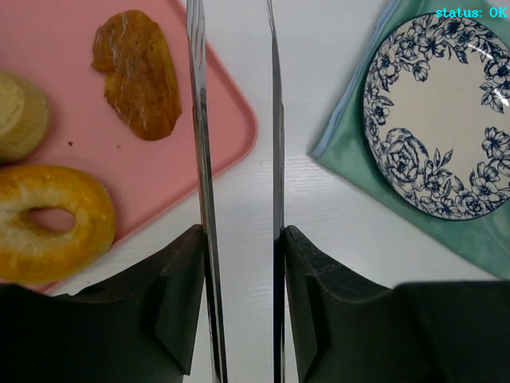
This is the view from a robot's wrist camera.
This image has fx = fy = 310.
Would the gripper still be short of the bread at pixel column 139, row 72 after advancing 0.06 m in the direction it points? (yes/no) yes
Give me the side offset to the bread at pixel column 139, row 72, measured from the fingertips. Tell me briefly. Best guess: 0.085 m left.
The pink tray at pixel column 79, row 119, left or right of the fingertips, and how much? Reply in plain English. For the pink tray at pixel column 79, row 119: 0.138 m left.
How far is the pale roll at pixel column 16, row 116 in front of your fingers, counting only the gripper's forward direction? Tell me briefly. About 0.092 m, forward only.
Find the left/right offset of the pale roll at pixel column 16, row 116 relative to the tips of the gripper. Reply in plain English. Roughly 0.156 m left for the pale roll at pixel column 16, row 116.
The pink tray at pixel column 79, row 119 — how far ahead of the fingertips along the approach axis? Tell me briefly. About 0.126 m along the axis.
